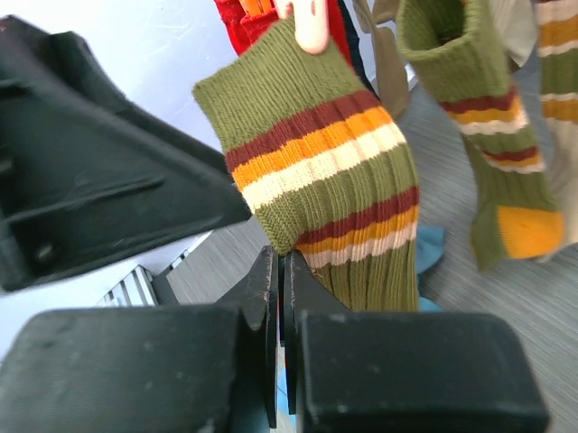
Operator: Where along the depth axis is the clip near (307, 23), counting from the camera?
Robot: That's 13.1 centimeters.
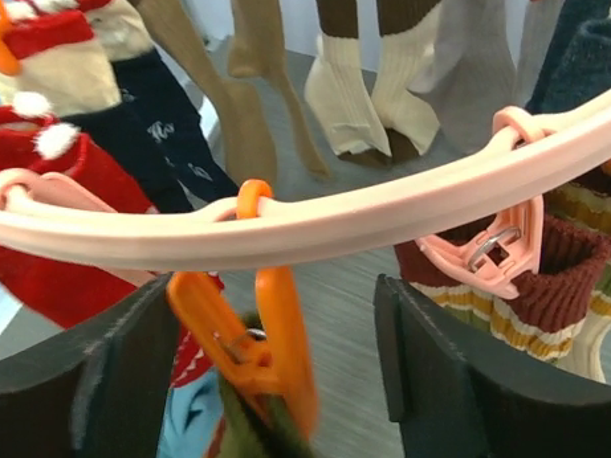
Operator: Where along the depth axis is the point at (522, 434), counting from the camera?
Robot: That's 6.3 centimeters.
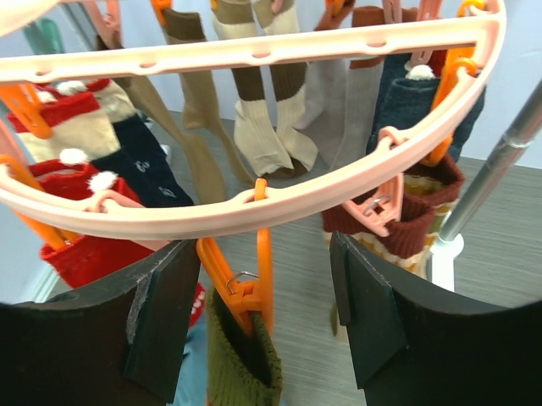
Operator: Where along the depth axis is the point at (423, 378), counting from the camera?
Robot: That's 6.7 centimeters.
